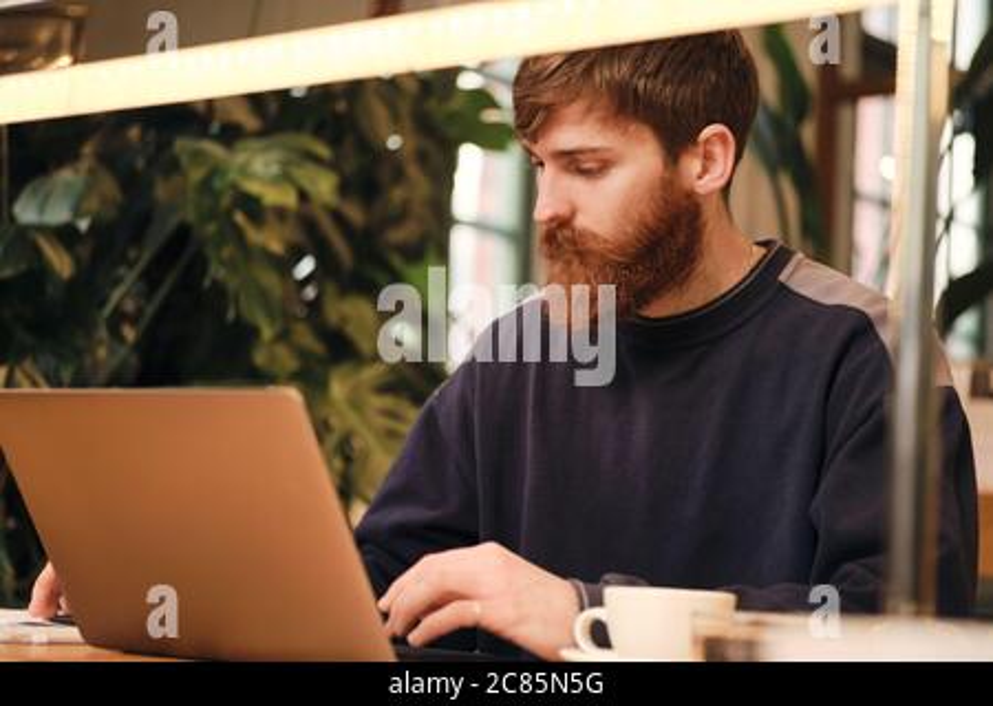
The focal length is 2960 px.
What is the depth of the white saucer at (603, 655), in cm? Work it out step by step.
Edges: (561, 658), (642, 658)
True span ≈ 5.4 cm
Span in the image = 642 − 561 = 81 px
Depth = focal length × true span ÷ span in the image = 2960 × 5.4 ÷ 81 = 197.3 cm
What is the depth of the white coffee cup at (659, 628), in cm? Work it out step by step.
Edges: (579, 613), (731, 616)
True span ≈ 10.2 cm
Span in the image = √((731 − 579)² + (616 − 613)²) = 152 px
Depth = focal length × true span ÷ span in the image = 2960 × 10.2 ÷ 152 = 198.6 cm
